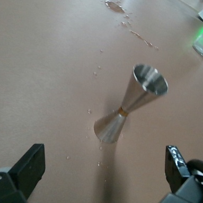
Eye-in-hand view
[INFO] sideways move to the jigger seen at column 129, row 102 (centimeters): right: 2.4
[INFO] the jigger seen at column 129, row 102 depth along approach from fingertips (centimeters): 8.3
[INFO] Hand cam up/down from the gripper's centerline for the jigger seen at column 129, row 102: up
